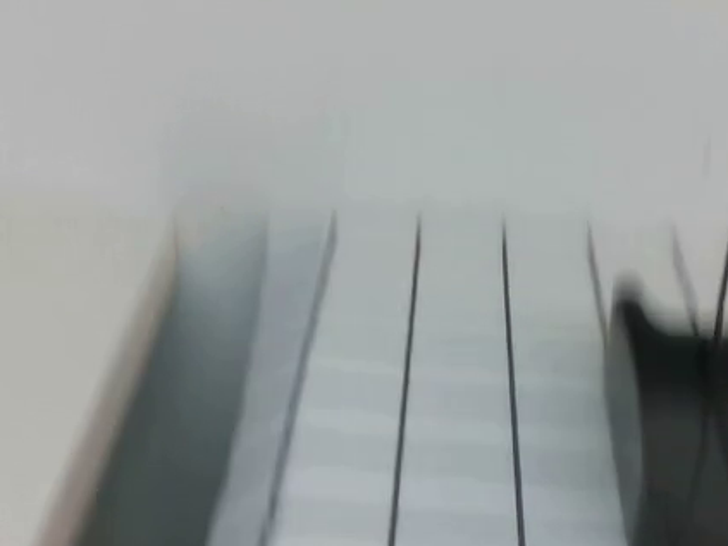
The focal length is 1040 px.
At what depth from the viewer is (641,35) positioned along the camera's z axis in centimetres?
56.8

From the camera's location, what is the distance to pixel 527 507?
0.415 m

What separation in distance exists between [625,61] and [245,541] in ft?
1.117

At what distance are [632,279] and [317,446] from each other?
219mm

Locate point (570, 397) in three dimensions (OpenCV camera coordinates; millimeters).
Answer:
(95, 57, 475)

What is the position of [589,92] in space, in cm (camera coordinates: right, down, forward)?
(12.7, -10.2, 58.2)

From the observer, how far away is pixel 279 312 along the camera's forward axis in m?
0.530

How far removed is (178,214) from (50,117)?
0.289ft

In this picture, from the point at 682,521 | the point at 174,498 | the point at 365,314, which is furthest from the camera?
the point at 174,498

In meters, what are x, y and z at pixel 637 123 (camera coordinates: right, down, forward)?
(0.156, -0.085, 0.588)

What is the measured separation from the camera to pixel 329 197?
2.024 feet

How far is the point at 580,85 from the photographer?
0.581 meters

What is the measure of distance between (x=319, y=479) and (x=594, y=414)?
5.14 inches

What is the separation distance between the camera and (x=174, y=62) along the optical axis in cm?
58.7

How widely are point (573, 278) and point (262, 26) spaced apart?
8.58 inches

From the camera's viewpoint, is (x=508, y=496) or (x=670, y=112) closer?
(x=508, y=496)

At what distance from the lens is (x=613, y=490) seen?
1.393 feet

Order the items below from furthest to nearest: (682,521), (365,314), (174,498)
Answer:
(174,498)
(365,314)
(682,521)

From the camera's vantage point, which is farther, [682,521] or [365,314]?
[365,314]

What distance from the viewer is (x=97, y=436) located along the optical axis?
1.518 ft

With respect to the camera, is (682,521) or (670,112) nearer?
(682,521)

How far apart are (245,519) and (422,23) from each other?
0.294 meters

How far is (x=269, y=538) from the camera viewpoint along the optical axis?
399 mm
